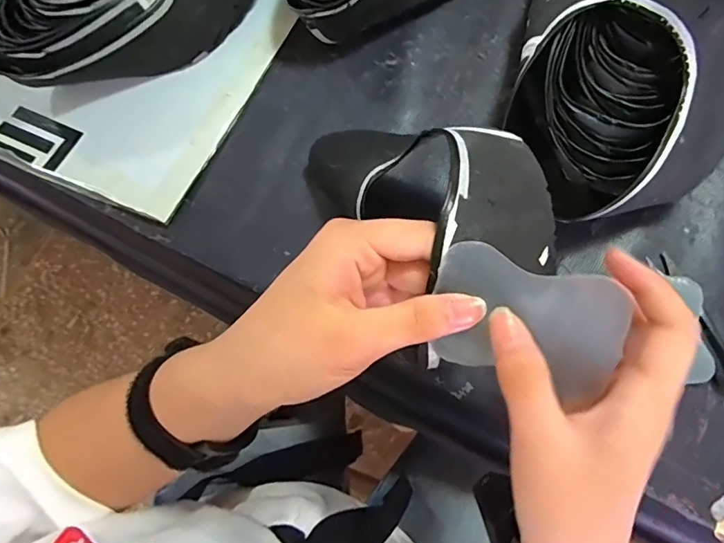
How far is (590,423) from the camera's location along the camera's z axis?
189 mm

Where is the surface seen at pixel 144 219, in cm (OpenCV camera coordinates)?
(-17.4, -4.5, 40.2)

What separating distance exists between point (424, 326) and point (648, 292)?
9.7 centimetres

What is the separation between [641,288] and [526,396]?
70mm

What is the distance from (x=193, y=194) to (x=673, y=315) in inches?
13.87

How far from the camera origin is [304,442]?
20.20 inches

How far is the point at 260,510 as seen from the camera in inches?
16.82

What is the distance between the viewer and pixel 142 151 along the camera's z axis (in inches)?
16.21

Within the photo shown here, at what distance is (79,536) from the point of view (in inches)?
10.97

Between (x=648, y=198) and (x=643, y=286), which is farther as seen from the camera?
(x=648, y=198)

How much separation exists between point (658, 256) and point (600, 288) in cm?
22.1

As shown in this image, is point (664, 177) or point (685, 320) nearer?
point (685, 320)

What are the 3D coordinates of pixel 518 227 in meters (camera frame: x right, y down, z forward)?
(0.073, -0.021, 0.211)

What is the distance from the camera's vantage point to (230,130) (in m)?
0.415

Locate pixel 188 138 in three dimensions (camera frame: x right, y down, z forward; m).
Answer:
(-0.146, -0.116, 0.410)

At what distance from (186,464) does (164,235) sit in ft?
0.665

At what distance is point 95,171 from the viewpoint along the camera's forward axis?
41.3 cm

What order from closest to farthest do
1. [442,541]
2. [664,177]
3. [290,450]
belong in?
[664,177], [442,541], [290,450]

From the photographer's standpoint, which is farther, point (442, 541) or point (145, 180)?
point (442, 541)

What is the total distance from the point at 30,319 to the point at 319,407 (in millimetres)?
1018

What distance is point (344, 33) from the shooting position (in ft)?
1.320

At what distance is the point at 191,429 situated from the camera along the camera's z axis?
247 millimetres

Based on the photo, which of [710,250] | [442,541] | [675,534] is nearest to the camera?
[710,250]
